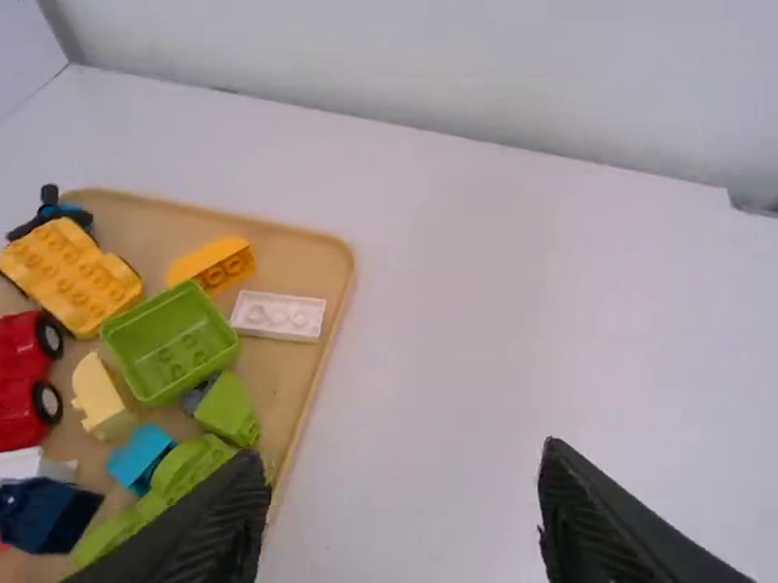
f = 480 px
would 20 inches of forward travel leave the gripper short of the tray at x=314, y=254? No
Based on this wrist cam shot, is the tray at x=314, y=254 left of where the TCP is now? Yes
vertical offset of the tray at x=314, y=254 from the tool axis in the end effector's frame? Down 2.6 inches
